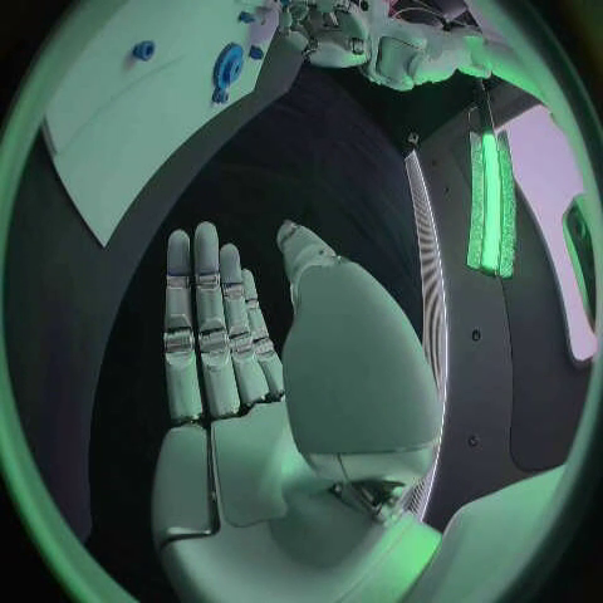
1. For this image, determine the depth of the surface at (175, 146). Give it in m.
0.160 m
